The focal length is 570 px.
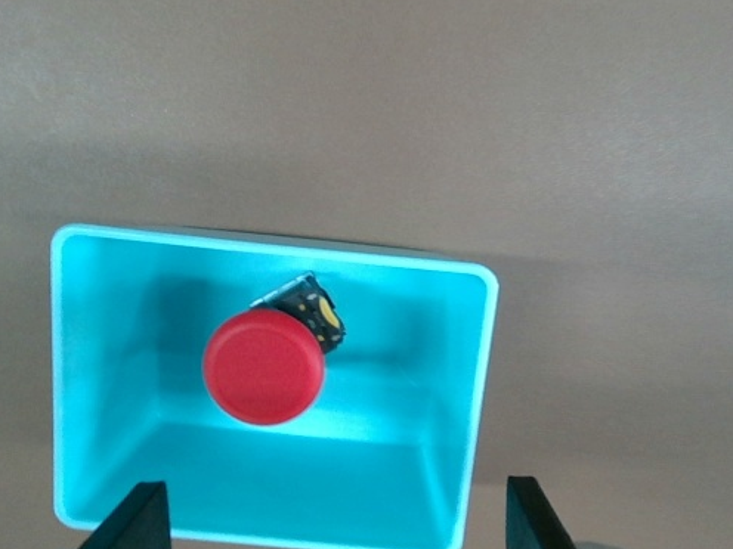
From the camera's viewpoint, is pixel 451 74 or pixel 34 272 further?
pixel 34 272

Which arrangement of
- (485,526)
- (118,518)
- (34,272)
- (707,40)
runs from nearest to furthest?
(118,518), (707,40), (34,272), (485,526)

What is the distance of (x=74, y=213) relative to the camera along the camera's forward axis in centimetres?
26.0

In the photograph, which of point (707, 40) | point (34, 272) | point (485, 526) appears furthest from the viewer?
point (485, 526)

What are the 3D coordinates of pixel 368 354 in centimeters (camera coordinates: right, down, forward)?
(0.1, 3.8, 27.1)

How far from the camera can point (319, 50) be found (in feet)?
0.799

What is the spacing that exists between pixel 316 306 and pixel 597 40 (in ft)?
0.534

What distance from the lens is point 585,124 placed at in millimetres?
246

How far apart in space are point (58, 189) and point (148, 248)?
0.159ft

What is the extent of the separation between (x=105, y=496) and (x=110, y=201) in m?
0.126

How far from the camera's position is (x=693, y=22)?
0.776 feet

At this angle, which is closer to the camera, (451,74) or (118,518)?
(118,518)

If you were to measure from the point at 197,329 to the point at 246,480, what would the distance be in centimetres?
7.3

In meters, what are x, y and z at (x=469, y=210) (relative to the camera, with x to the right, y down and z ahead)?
(0.046, -0.029, 0.255)

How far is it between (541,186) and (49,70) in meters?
0.220

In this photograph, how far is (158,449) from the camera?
0.260 m

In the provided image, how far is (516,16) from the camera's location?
238 mm

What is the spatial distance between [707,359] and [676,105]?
0.119 m

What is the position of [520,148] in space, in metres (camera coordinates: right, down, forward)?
(0.068, -0.055, 0.249)

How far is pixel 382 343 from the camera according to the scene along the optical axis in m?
0.270

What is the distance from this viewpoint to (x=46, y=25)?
0.244m

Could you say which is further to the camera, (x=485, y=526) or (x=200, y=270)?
(x=485, y=526)

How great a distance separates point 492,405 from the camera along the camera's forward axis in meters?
0.273
